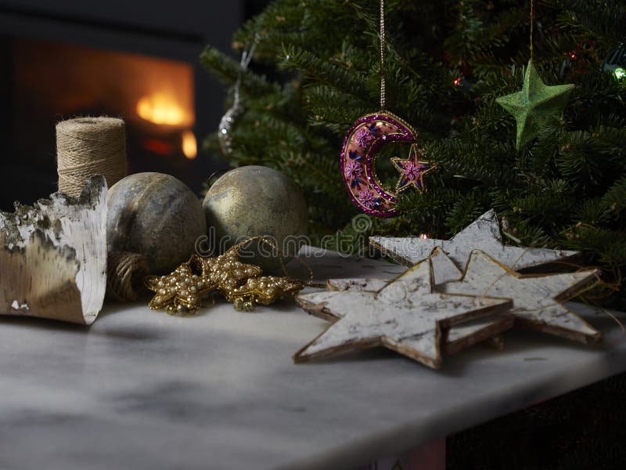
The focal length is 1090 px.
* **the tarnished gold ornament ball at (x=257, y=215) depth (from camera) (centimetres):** 99.2
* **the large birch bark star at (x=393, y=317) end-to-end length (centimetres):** 16.6
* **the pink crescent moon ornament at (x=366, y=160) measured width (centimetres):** 9.5
